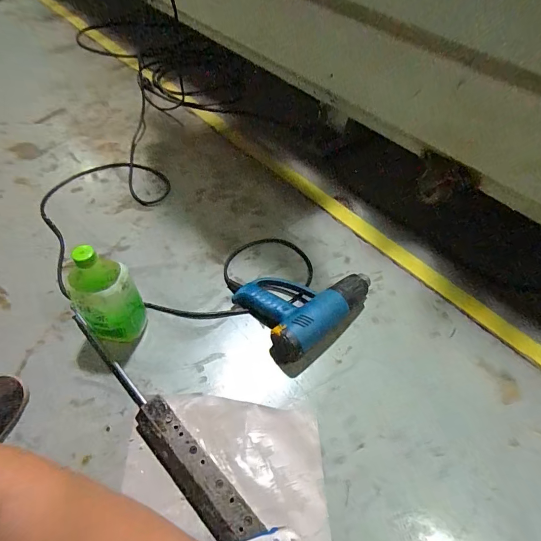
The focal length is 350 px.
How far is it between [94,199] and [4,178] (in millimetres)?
228

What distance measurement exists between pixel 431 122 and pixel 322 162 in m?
0.276

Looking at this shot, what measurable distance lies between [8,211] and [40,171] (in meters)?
0.138

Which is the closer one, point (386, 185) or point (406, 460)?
point (406, 460)

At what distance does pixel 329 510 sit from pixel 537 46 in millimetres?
796

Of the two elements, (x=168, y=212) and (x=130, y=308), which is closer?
(x=130, y=308)

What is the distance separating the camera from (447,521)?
20.07 inches

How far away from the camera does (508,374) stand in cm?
65.9

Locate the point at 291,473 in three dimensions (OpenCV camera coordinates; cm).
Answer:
(3.2, 31.4, 54.2)

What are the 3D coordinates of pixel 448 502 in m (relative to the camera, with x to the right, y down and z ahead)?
(0.266, 0.347, 0.526)

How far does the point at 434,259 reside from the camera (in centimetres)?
85.1

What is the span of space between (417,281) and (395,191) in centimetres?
24.5

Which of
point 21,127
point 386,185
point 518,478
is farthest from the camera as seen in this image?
point 21,127

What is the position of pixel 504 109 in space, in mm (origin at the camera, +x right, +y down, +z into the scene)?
(438, -301, 659)

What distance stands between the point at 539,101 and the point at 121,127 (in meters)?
0.993

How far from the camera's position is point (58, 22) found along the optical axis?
1325 millimetres

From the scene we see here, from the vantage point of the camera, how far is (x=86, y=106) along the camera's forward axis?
1.099 metres

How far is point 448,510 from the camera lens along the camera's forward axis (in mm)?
519

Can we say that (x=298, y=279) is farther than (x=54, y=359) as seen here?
Yes

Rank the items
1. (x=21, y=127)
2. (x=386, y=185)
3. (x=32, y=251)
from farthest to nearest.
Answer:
(x=21, y=127) > (x=386, y=185) > (x=32, y=251)

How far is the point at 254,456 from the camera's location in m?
0.554

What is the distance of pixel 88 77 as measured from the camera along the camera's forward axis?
121.9 centimetres

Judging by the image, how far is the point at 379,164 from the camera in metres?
0.860
